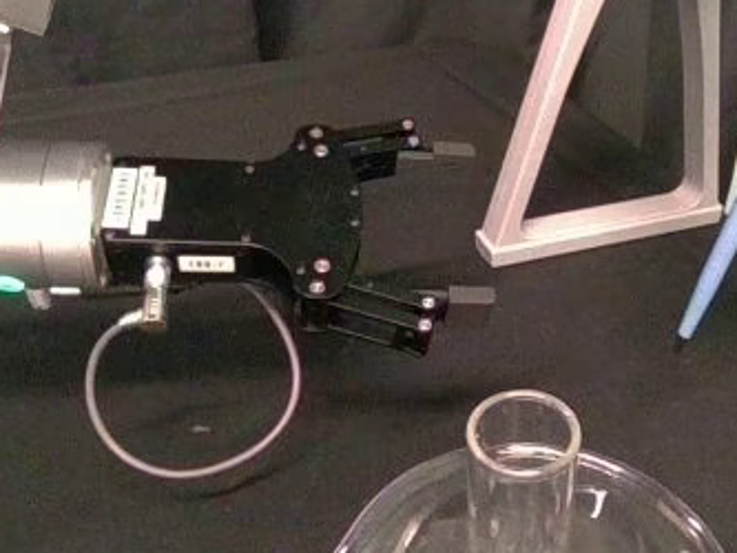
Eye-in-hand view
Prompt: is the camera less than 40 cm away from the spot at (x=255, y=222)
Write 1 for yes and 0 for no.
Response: 1

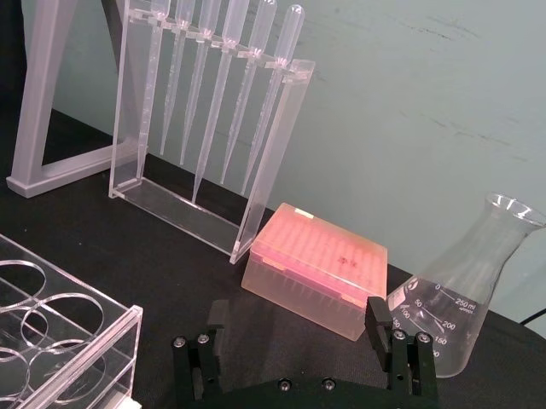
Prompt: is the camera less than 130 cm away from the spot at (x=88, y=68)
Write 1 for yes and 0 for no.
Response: 1

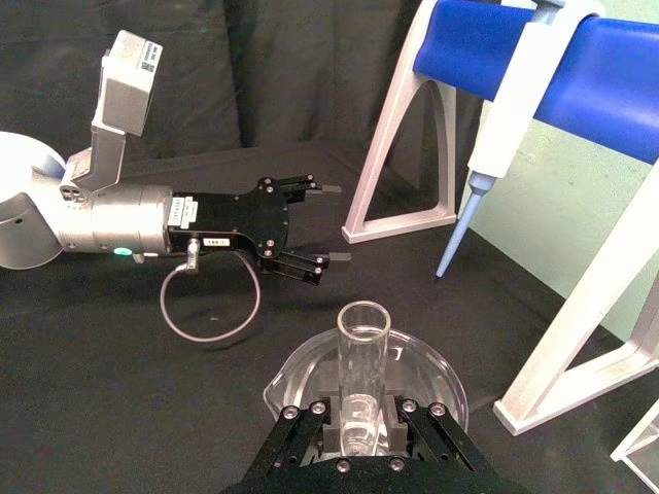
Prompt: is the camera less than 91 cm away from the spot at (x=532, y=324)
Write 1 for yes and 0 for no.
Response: 1

